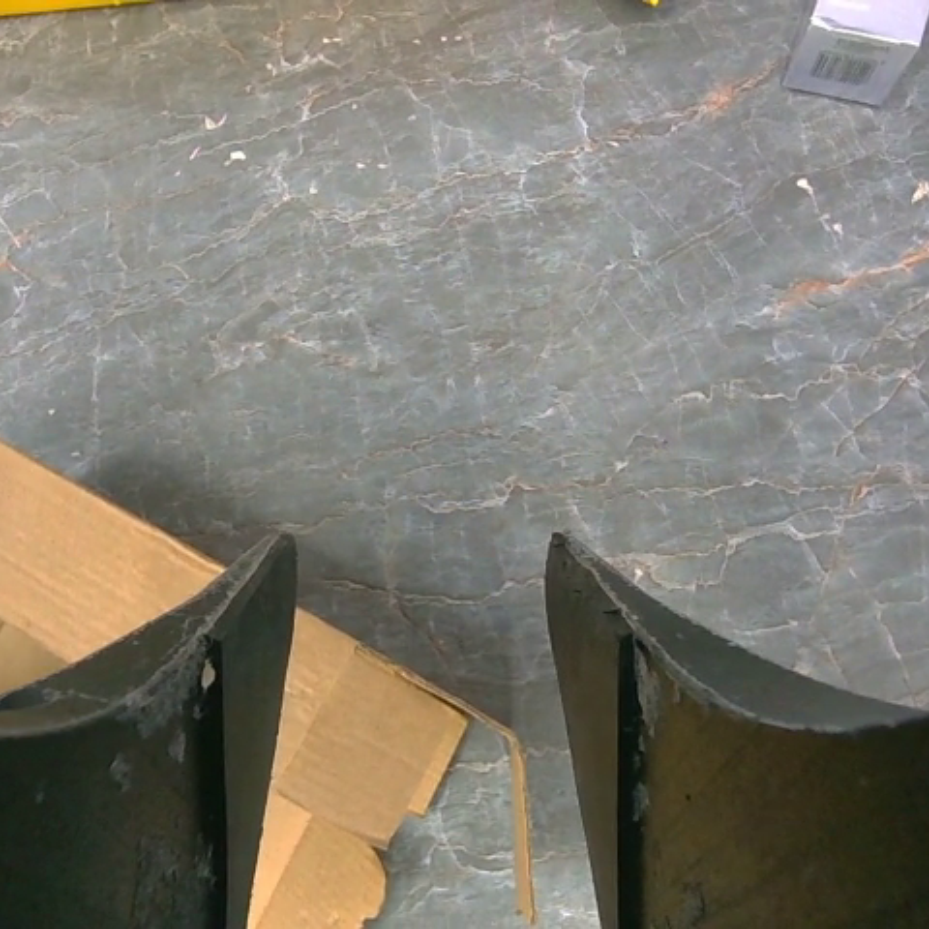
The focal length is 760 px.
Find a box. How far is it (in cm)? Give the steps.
Location: (856, 47)
Edges: (803, 33), (913, 55)
Span in the image = sqrt((913 - 803)**2 + (55 - 33)**2) = 112 px
True span ~ 4.3 cm
Distance from the camera = focal length * true span / span in the image = 760 * 4.3 / 112 = 29.2 cm
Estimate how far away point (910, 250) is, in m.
0.318
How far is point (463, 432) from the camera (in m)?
0.332
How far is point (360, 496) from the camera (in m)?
0.334
